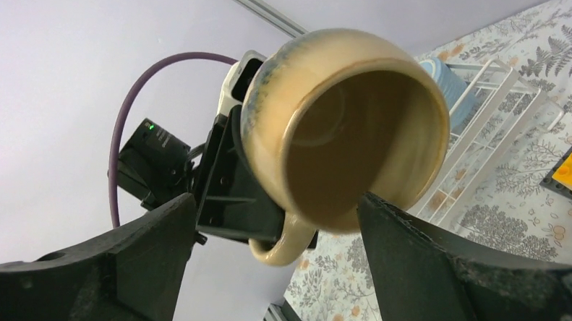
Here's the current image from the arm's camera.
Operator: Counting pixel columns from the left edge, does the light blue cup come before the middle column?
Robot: No
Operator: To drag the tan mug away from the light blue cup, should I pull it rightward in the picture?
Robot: No
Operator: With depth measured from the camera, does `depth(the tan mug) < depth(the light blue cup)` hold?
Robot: Yes
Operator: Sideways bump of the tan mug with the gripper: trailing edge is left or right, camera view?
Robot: Left
